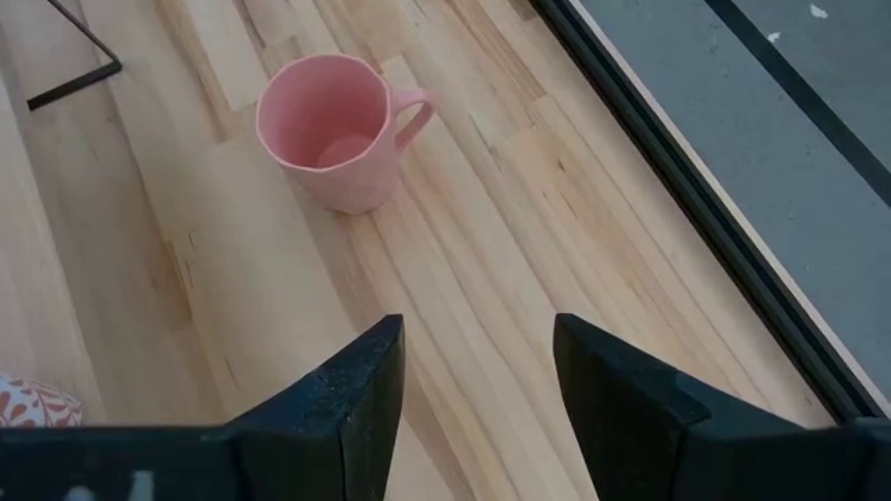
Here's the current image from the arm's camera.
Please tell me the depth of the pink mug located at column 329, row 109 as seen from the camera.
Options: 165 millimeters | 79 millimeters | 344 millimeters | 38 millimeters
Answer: 344 millimeters
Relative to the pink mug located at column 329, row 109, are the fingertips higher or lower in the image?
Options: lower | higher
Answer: lower
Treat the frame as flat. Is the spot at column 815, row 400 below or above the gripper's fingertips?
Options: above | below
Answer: below
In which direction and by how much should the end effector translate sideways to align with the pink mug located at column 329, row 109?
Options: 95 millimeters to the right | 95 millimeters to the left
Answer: 95 millimeters to the left
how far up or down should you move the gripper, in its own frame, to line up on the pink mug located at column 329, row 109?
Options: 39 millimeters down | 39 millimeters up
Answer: 39 millimeters up
